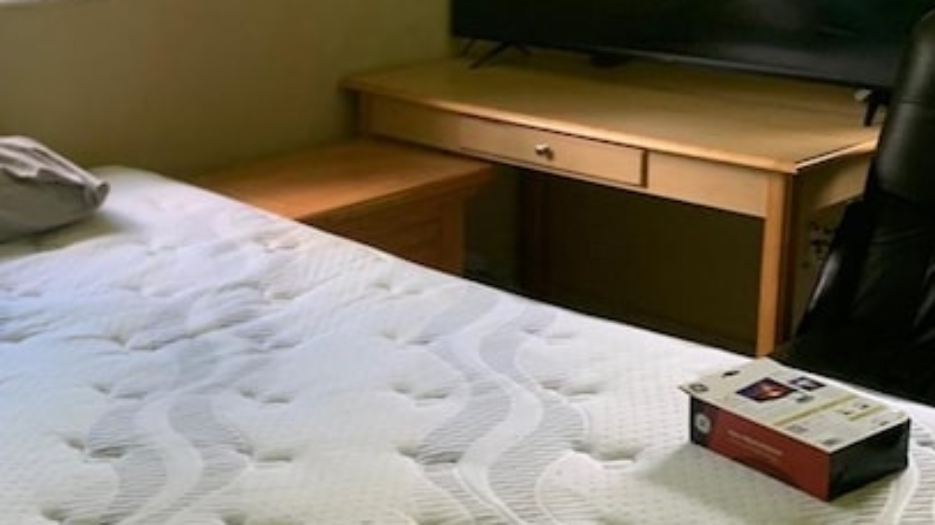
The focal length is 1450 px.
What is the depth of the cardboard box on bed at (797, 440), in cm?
170.8
